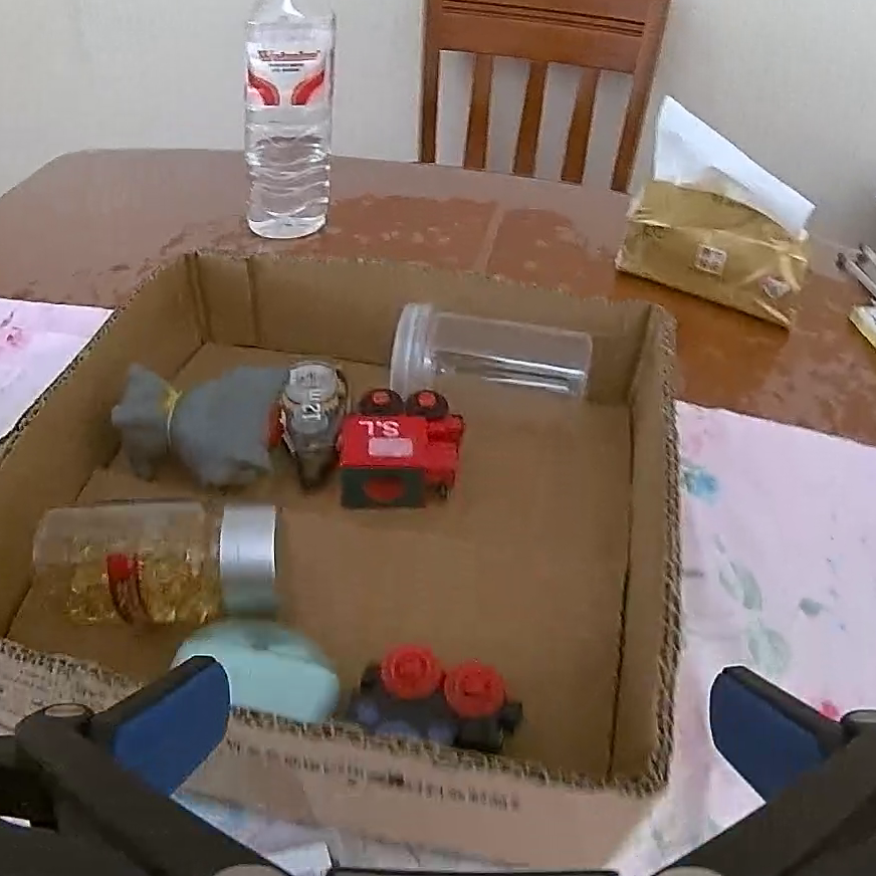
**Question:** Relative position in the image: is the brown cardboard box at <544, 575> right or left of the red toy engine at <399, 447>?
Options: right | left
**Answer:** right

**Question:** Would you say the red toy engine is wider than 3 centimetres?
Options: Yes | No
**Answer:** Yes

